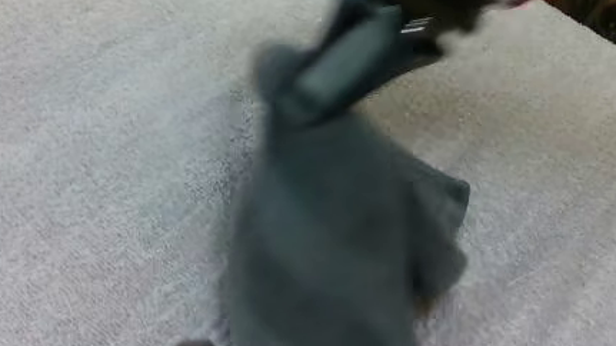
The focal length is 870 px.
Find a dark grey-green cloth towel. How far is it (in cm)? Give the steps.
Location: (348, 223)
Edges: (235, 222), (446, 289)
Apparent size = sqrt((446 - 235)^2 + (289 - 222)^2) = 221 px
True size ≈ 11.3 cm
Depth = focal length * true size / apparent size = 870 * 11.3 / 221 = 44.5 cm
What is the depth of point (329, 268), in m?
0.429
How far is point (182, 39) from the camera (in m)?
0.513
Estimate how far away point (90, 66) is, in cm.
47.8
